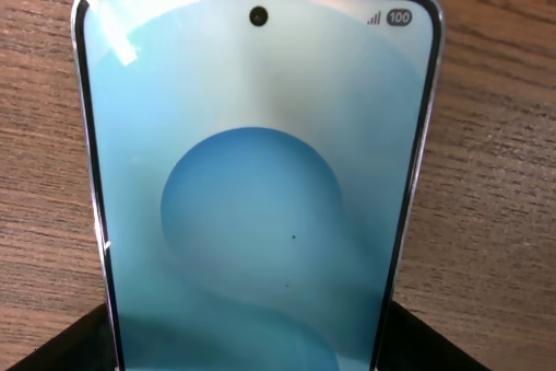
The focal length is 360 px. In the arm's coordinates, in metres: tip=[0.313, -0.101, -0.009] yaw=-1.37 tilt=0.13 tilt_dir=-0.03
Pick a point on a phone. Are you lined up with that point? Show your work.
Phone: pixel (257, 99)
Going straight down, the gripper lands at: (242, 323)
Error right in the picture ≈ 0.003 m
Error up in the picture ≈ 0.059 m
Picture right, in the arm's axes = (cos(yaw), sin(yaw)) = (cos(-1.37), sin(-1.37)) = (0.199, -0.980)
Picture up, in the arm's axes = (-sin(yaw), cos(yaw)) = (0.980, 0.199)
Move = error right · picture right + error up · picture up = 0.003 · (0.199, -0.980) + 0.059 · (0.980, 0.199) = (0.058, 0.009) m
New position = tip + move = (0.313, -0.101) + (0.058, 0.009) = (0.371, -0.092) m
Distance to move = √(0.058² + 0.009²) = 0.059 m
Lined up (within 0.02 m)? 0.059 ≥ 0.02, so no
